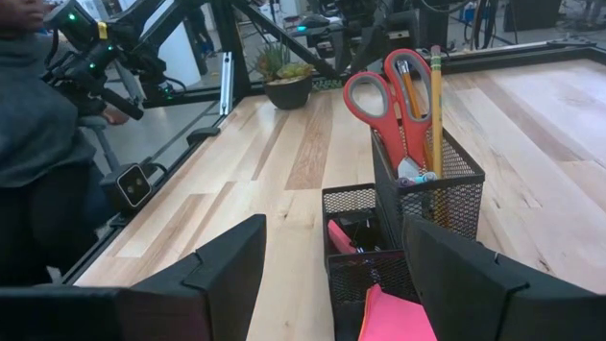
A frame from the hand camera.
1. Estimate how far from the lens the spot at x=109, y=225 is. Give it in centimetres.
About 38.2cm
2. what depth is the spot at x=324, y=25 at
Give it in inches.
About 21.4in
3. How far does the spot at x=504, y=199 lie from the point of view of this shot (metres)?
About 0.309m
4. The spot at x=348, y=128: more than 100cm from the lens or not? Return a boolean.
False
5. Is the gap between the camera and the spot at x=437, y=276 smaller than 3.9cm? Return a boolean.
False
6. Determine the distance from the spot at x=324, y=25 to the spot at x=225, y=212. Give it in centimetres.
About 37.3cm
